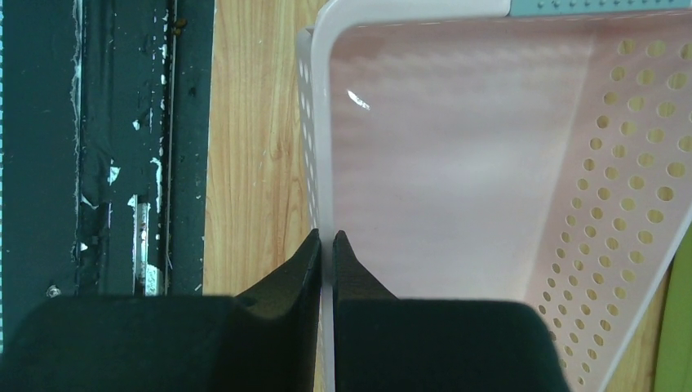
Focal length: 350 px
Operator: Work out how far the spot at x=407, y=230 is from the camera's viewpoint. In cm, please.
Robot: 24.7 centimeters
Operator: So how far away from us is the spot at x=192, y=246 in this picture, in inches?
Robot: 11.7 inches
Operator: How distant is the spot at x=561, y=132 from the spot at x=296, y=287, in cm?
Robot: 23.3 centimeters
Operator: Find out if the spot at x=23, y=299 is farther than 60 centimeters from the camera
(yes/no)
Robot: no
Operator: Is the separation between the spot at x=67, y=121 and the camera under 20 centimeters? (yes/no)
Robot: no
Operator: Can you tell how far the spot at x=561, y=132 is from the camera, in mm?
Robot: 241 millimeters
